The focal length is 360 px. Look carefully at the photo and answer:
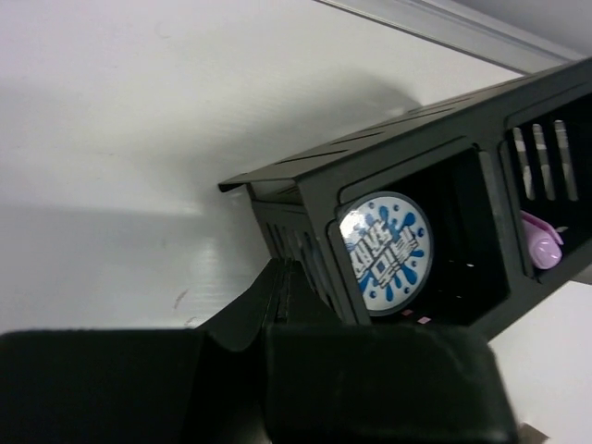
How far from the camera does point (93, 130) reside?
20.8cm

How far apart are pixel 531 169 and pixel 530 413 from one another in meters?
0.310

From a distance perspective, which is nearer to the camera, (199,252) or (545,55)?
(199,252)

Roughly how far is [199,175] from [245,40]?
3.76 inches

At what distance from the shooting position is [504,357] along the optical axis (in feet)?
1.214

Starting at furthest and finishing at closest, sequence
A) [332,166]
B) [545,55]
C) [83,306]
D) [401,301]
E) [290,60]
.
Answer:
1. [545,55]
2. [290,60]
3. [83,306]
4. [401,301]
5. [332,166]

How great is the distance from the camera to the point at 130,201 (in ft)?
0.716

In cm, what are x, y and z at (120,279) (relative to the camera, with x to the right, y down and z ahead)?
(-10.9, 3.5, 21.9)

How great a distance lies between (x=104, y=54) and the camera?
0.679 feet

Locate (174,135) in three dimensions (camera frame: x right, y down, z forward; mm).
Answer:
(-78, -54, 226)

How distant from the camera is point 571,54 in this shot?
1.377ft

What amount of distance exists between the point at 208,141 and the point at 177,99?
3.2 centimetres

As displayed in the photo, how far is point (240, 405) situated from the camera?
58 millimetres

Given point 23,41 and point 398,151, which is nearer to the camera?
point 398,151

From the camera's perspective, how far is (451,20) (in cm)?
33.6

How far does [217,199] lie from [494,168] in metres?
0.162

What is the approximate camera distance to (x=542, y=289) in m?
0.182

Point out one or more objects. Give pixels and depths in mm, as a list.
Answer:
- black organizer (304, 185): 124 mm
- lilac stick (541, 244): 177 mm
- blue-white tape roll (385, 253): 180 mm
